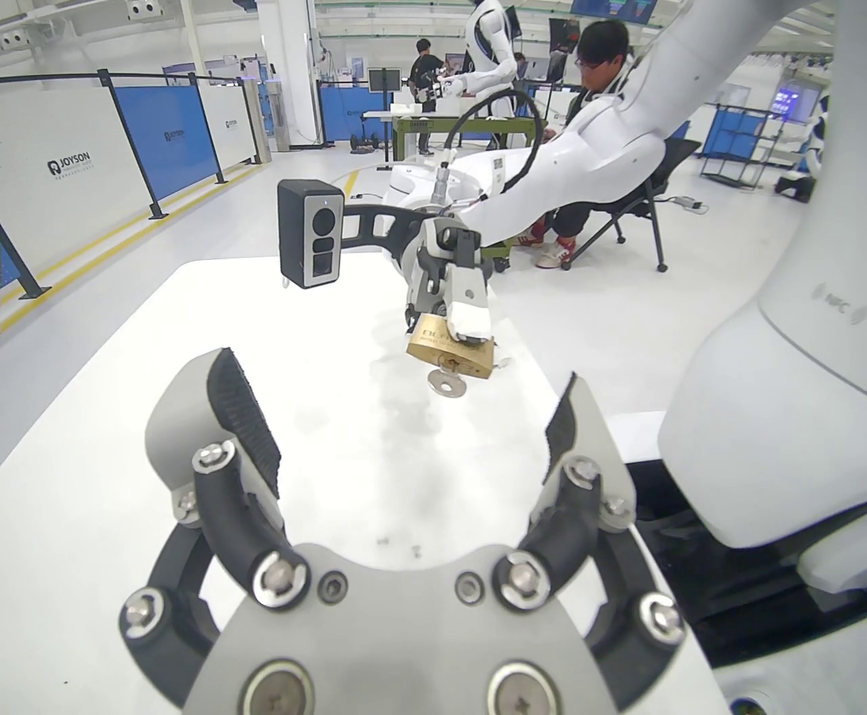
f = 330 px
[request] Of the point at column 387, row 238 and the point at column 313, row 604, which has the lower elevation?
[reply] the point at column 387, row 238
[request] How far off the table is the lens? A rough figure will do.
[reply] 0.27 meters
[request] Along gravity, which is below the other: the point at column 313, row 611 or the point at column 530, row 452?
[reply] the point at column 530, row 452
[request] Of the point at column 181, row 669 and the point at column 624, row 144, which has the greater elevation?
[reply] the point at column 624, row 144
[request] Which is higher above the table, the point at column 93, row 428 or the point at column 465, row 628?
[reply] the point at column 465, row 628
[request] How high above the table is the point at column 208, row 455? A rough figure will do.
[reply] 0.20 meters
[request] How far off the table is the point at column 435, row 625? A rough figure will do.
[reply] 0.20 meters
